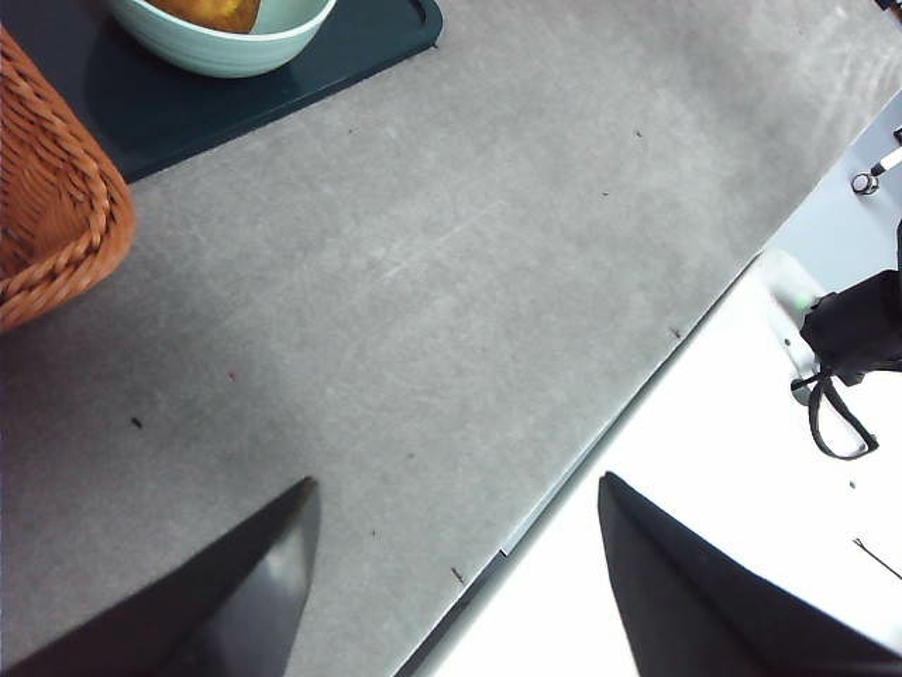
offset from gripper axis to the wicker basket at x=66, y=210 (m):
left by 0.149, up by 0.032
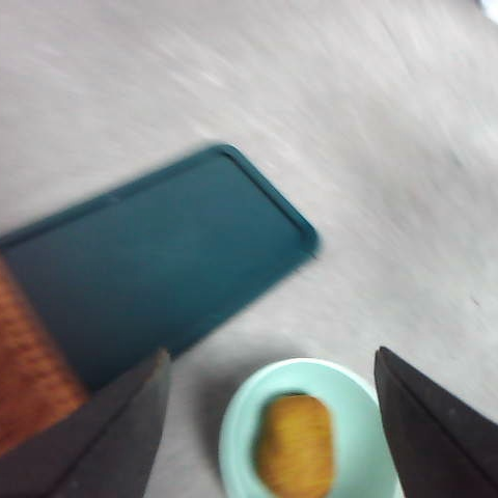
offset from gripper axis to the bowl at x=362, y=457 (m):
right by 0.063, down by 0.190
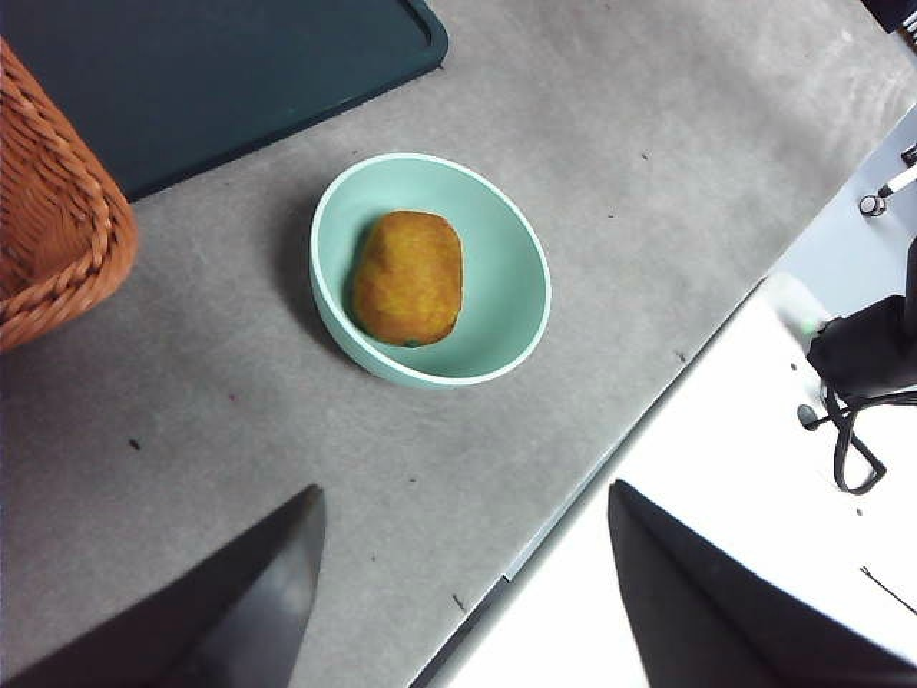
offset from gripper axis to the woven basket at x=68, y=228 (m):
left by 0.150, up by 0.026
